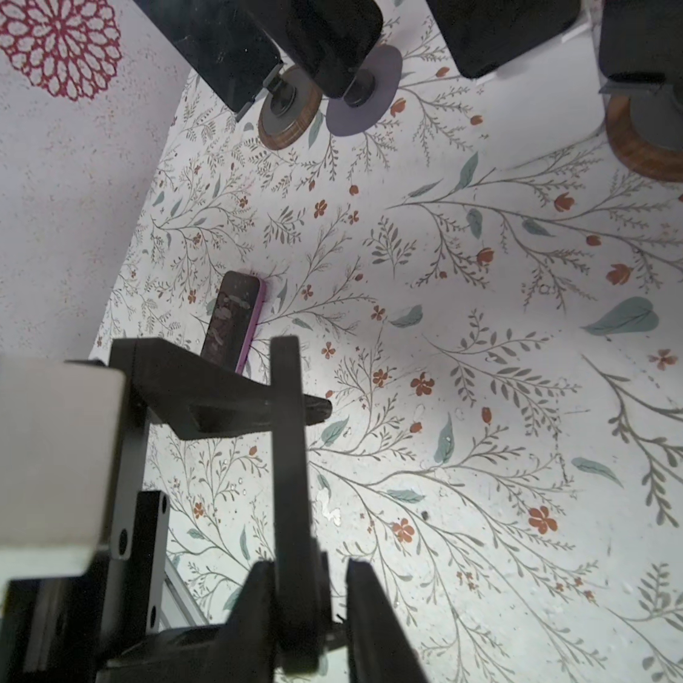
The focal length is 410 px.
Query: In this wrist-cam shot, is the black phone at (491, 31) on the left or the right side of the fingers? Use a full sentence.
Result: Relative to the gripper, the black phone at (491, 31) is on the right.
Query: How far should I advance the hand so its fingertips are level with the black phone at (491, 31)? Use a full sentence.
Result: For the fingertips to be even with the black phone at (491, 31), the arm must advance 247 millimetres.
